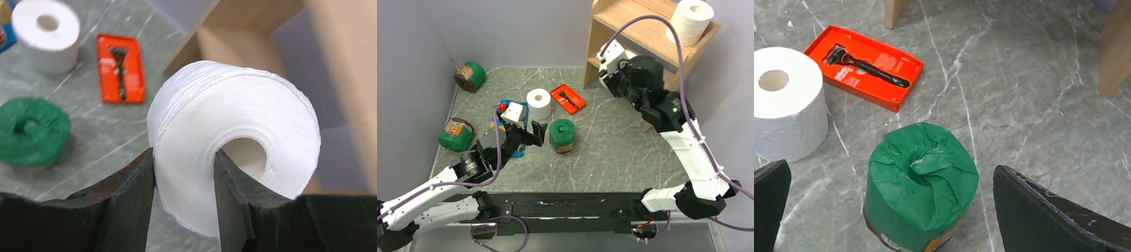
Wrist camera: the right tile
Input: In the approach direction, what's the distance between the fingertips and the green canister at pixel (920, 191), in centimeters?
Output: Approx. 9.7 cm.
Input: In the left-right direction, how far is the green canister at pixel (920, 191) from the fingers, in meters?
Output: Right: 0.021 m.
